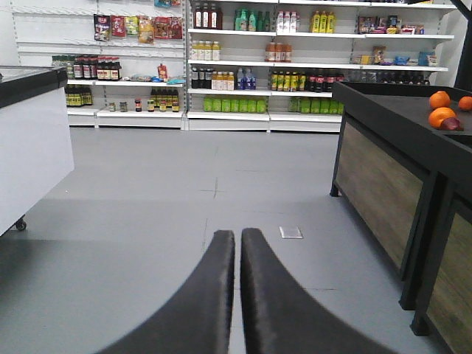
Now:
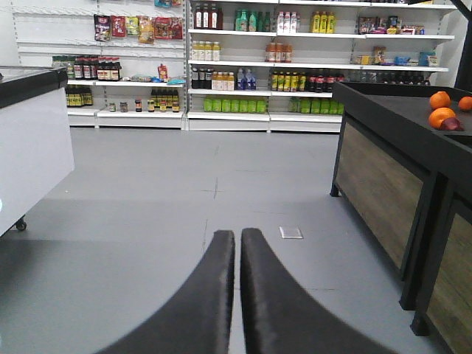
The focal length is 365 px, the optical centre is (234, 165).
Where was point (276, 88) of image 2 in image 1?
[276, 88]
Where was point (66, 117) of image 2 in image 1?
[65, 117]
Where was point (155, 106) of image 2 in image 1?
[155, 106]
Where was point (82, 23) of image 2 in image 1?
[81, 22]
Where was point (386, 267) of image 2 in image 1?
[385, 267]
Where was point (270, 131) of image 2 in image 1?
[270, 131]
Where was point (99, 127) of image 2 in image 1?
[99, 126]
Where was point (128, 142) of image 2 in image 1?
[128, 142]
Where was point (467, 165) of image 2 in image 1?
[467, 165]
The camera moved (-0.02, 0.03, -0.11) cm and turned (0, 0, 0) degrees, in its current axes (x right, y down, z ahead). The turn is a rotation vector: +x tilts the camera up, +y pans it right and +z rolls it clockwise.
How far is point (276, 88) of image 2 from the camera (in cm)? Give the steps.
Same point in image 1: (276, 88)
Lens distortion: small
With the camera's turn undone = (276, 88) rotated by (0, 0, 0) degrees = (276, 88)
Shift in x = 276 − 276 = 0 px, too small to triangulate
Depth by eye ≈ 406.4 cm
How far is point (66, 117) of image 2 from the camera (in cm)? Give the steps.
Same point in image 1: (65, 117)
Lens distortion: small
With the camera's turn undone = (65, 117) rotated by (0, 0, 0) degrees = (65, 117)
Shift in x = 65 − 66 = -1 px, too small to triangulate
Depth by eye ≈ 182.2 cm
